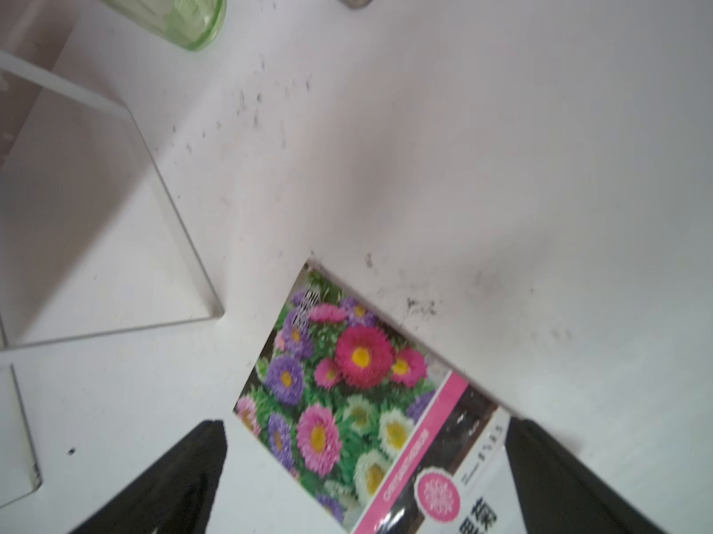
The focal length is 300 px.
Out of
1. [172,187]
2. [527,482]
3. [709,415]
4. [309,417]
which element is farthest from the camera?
[172,187]

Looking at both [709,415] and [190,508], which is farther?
[709,415]

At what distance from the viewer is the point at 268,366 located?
0.207 m

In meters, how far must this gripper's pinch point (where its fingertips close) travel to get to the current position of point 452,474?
0.094

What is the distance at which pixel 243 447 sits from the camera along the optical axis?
8.40 inches

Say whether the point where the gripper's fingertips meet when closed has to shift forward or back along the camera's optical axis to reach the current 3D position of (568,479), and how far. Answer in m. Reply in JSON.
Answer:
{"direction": "back", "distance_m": 0.030}

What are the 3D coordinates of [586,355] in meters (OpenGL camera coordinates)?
(0.106, -0.038, -0.136)

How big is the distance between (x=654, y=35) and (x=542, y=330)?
13.2cm

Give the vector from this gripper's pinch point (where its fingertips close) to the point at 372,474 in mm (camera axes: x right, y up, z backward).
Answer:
(7, -63, -80)

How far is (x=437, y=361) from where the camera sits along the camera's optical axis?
0.162 meters

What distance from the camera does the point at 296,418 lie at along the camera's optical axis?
197 mm

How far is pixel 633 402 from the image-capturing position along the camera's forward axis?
12.9 centimetres

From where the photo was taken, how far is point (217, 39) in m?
0.236

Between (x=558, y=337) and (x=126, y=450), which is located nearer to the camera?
(x=558, y=337)

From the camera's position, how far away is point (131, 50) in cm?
27.9

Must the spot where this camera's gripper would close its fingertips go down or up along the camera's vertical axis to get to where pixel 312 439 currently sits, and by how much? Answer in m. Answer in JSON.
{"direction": "down", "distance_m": 0.052}

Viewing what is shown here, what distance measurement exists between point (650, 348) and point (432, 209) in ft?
0.368

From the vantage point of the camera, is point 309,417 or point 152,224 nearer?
point 309,417

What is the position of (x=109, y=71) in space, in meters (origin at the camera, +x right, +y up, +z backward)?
(-0.236, 0.175, -0.291)

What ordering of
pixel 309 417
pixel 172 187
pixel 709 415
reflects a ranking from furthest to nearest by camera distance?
pixel 172 187
pixel 309 417
pixel 709 415

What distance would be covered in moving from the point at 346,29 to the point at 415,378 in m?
0.204

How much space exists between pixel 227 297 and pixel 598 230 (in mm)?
227

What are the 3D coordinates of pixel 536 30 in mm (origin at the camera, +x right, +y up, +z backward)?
(91, 111, -148)

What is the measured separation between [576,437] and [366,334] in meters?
0.110

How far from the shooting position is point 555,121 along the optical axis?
0.470 feet

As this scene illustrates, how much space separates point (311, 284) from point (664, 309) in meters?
0.175

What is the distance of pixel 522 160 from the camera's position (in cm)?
14.9
